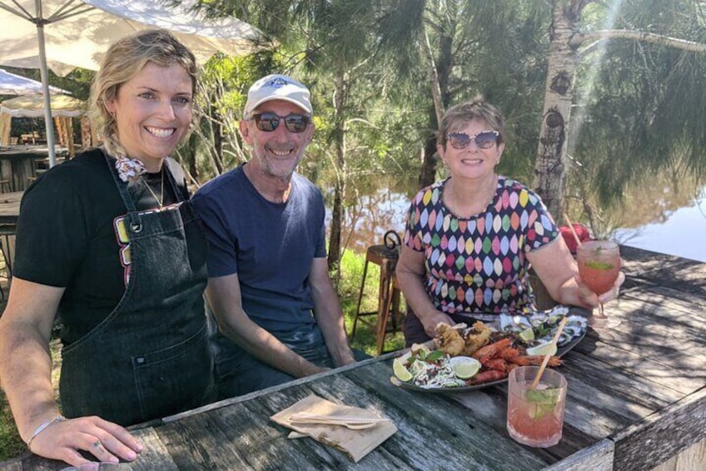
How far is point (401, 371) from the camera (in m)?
1.54
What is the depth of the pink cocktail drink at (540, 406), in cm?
123.6
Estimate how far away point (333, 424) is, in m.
1.28
